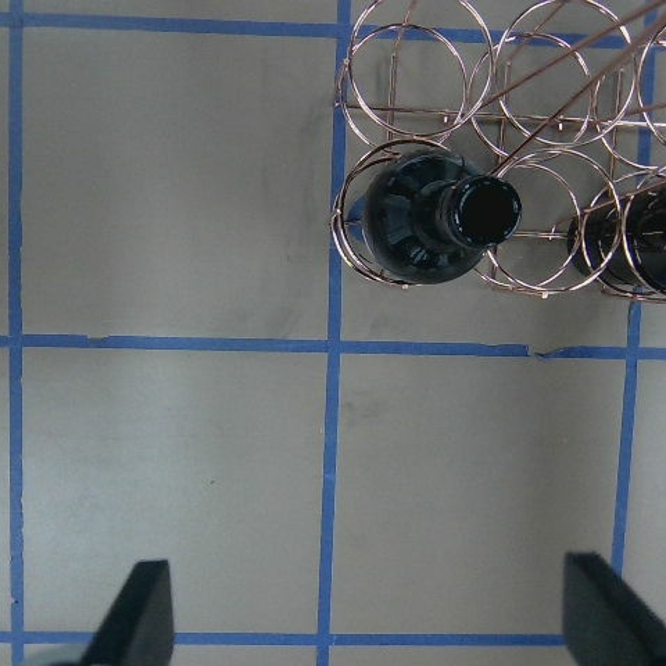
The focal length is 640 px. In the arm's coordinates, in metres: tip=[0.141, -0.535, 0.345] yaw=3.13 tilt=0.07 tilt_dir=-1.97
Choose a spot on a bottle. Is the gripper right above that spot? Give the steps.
Bottle: at (433, 214)
Where the gripper would land: (320, 396)
Gap right in the image ≈ 0.044 m
Gap up in the image ≈ 0.106 m
Image right, in the arm's axes = (cos(yaw), sin(yaw)) = (cos(3.13), sin(3.13)) = (-1.000, 0.012)
Image up, in the arm's axes = (-sin(yaw), cos(yaw)) = (-0.012, -1.000)
Move = gap right × image right + gap up × image up = 0.044 × (-1.000, 0.012) + 0.106 × (-0.012, -1.000) = (-0.045, -0.105) m
Goal = tip + move = (0.141, -0.535) + (-0.045, -0.105) = (0.096, -0.640) m
Distance to move = √((-0.045)² + (-0.105)²) = 0.114 m
Lined up (within 0.02 m)? 0.114 ≥ 0.02, so no
